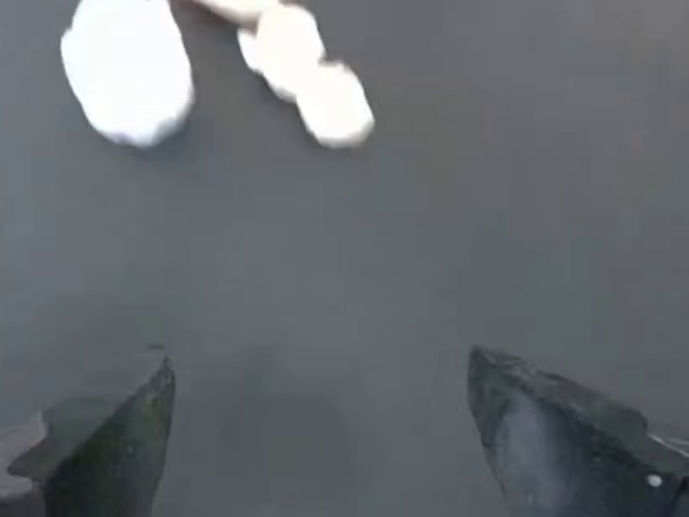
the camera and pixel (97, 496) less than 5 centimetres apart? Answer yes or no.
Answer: no
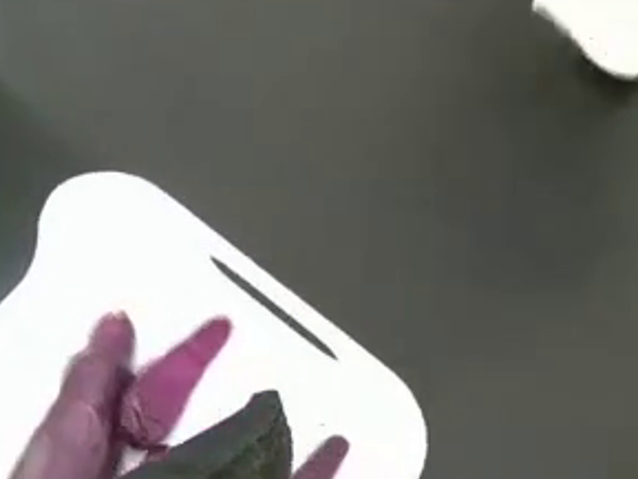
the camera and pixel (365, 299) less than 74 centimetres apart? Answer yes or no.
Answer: yes
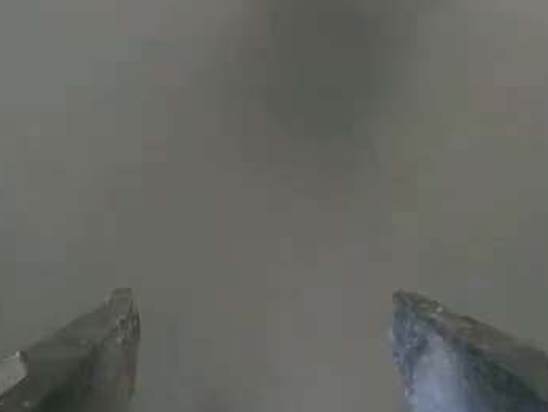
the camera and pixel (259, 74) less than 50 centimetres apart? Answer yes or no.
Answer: yes
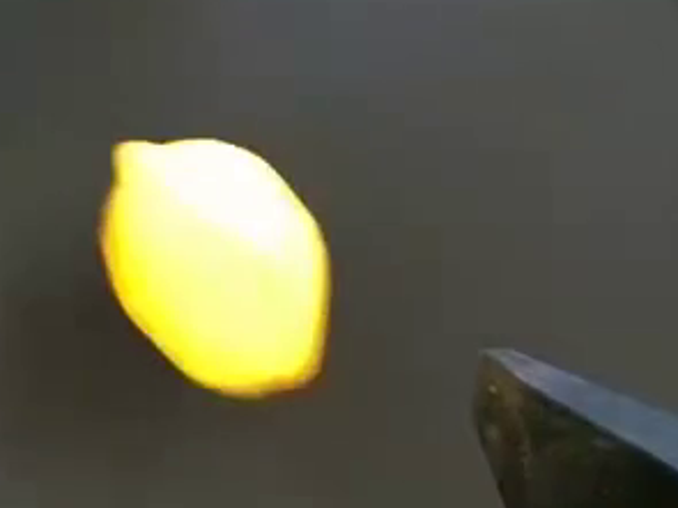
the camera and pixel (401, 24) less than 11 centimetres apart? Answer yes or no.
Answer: no
